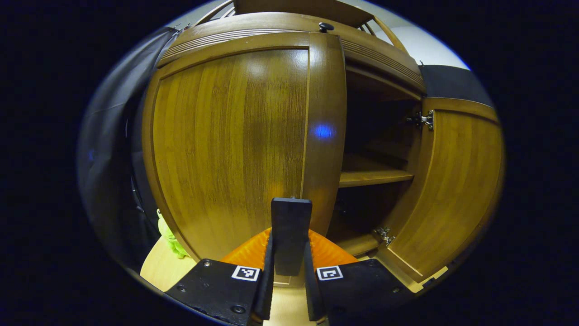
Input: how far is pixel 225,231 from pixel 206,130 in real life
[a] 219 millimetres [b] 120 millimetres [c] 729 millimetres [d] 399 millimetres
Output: b
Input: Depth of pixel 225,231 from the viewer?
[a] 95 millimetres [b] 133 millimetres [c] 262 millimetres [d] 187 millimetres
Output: b
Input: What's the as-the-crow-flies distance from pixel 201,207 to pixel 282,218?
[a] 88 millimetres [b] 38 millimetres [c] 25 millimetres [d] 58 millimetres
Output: a
